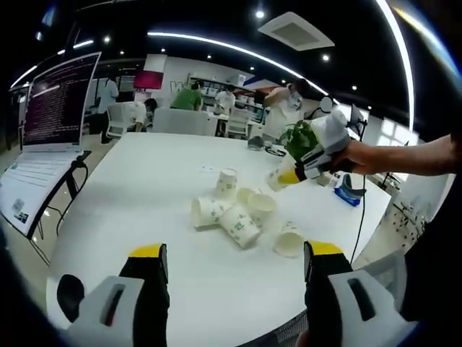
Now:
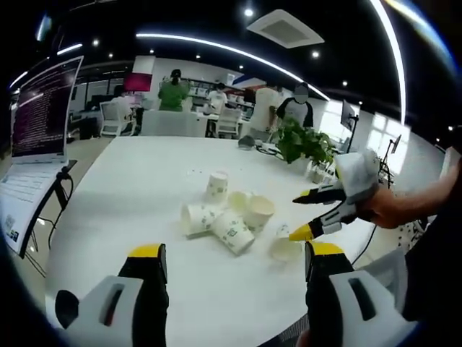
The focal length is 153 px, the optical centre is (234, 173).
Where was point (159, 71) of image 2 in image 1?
[170, 69]
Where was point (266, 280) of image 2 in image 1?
[269, 274]
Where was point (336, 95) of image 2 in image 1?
[345, 99]
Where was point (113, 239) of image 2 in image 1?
[123, 228]
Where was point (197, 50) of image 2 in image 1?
[208, 50]
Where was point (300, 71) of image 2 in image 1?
[310, 74]
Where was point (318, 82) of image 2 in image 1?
[328, 85]
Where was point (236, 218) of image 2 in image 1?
[243, 213]
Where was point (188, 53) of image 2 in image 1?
[199, 52]
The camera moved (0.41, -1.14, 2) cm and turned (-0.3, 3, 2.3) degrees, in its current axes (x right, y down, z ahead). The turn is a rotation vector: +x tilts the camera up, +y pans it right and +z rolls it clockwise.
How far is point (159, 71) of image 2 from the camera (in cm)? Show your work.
In image 1: (170, 69)
Lens distortion: too large to triangulate
Depth by eye ≈ 343.4 cm
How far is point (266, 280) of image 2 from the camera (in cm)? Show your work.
In image 1: (269, 274)
Lens distortion: too large to triangulate
Depth by eye ≈ 25.3 cm
